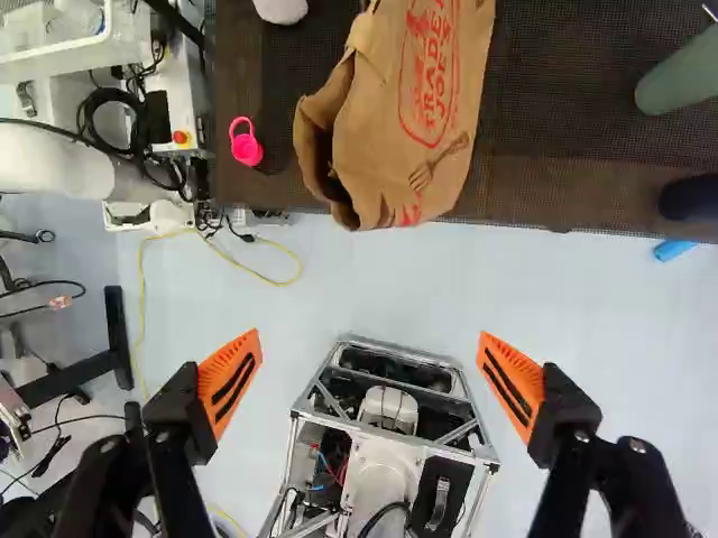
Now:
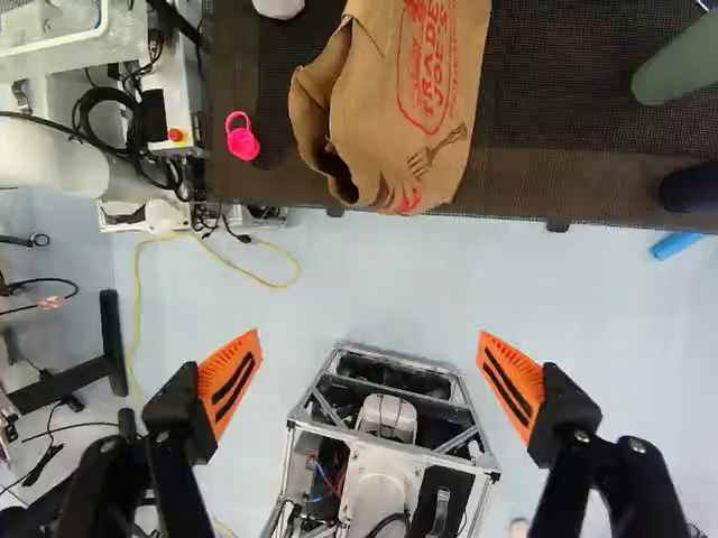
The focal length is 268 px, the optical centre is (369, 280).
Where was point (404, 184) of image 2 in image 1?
[405, 202]
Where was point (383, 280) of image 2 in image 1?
[384, 279]
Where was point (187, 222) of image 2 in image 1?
[191, 222]
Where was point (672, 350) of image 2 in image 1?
[671, 351]
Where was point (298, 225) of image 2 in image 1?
[301, 225]
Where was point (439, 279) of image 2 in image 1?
[440, 278]
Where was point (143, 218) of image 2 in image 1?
[147, 218]
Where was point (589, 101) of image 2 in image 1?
[591, 109]
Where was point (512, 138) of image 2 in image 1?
[513, 146]
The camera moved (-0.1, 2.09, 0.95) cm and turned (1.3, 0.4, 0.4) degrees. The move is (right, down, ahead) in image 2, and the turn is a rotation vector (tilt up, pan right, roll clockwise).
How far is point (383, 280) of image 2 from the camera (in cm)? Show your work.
Same point in image 1: (384, 279)
Lens distortion: small
With the camera's turn undone = (384, 279) rotated by (-1.3, -0.4, -0.4) degrees = (382, 285)
Shift in y = 285 - 280 = 5 px, too small to triangulate
Depth ≈ 118.7 cm
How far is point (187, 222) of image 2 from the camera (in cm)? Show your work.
Same point in image 1: (191, 222)
Lens distortion: small
With the camera's turn undone = (191, 222) rotated by (-1.3, -0.4, -0.4) degrees = (189, 229)
Shift in y = 229 - 222 = 7 px, too small to triangulate
Depth ≈ 79.5 cm
